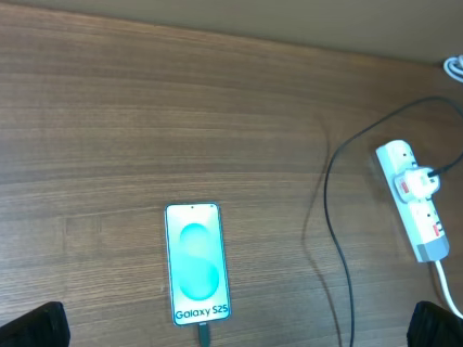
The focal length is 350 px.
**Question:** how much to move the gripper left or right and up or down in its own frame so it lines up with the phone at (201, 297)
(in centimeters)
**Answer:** left by 4.9 cm, down by 22.5 cm

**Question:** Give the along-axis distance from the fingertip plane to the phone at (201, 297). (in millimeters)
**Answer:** about 257 mm

